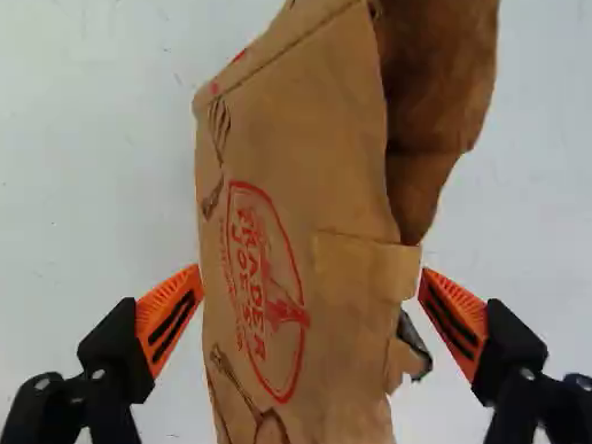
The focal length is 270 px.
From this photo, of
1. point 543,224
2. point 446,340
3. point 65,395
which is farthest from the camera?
point 543,224

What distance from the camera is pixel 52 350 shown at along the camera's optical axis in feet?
1.402

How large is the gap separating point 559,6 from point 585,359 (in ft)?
2.081

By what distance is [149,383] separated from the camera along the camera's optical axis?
0.128m

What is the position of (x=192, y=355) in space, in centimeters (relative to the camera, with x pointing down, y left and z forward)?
(20.8, 16.2, 44.3)

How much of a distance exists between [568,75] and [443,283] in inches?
18.29

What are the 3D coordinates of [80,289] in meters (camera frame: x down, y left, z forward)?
(0.097, 0.308, 0.408)

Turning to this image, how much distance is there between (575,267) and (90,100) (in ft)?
2.601

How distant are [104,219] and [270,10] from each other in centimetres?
35.0

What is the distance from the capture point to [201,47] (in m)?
0.343

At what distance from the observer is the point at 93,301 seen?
41.4cm

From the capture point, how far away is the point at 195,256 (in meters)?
0.407

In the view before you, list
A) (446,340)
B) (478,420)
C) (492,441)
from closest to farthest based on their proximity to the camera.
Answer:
(492,441) → (446,340) → (478,420)

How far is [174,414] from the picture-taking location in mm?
465

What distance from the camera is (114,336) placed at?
0.380 ft

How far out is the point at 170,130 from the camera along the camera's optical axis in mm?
364

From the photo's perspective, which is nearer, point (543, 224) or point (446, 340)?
point (446, 340)

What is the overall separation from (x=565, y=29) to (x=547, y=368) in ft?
1.951

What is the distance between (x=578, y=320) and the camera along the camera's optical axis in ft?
1.577

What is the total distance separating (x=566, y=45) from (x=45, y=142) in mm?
730

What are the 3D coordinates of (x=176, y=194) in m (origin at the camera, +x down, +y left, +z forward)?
(-0.038, 0.163, 0.384)

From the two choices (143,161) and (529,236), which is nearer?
(143,161)

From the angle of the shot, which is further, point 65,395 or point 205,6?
point 205,6
